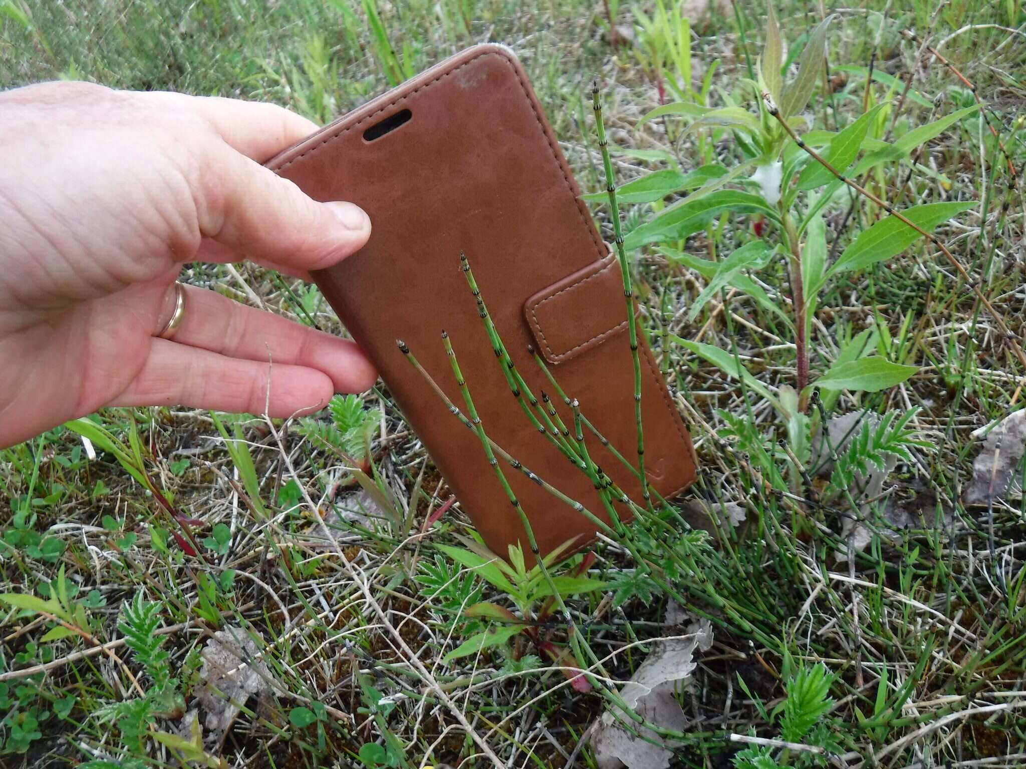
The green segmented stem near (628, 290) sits 26.6 cm from the camera.
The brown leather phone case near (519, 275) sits 32.6 cm from the camera.
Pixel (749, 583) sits 29.2 cm from the camera.
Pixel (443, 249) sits 31.8 cm from the camera.
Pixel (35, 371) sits 34.2 cm from the camera.
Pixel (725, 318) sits 41.1 cm from the camera.
